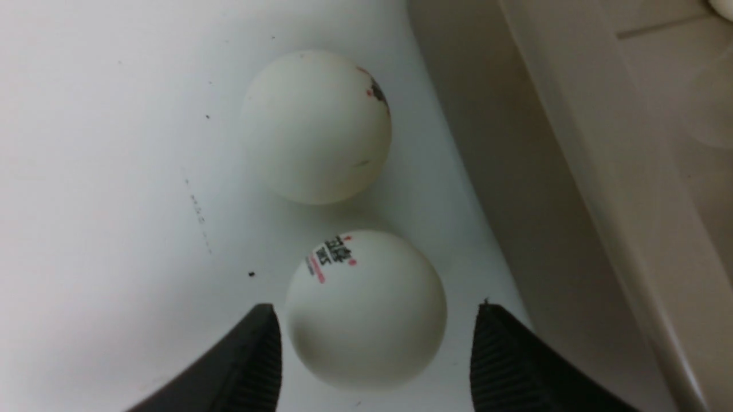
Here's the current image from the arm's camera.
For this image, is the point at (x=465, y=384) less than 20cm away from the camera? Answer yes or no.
yes
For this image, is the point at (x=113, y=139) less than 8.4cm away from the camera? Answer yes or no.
no
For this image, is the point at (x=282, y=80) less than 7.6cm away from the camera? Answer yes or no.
no
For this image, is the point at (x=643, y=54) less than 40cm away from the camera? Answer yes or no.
yes
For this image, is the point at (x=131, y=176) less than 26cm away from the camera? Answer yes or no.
yes
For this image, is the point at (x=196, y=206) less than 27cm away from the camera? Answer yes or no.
yes
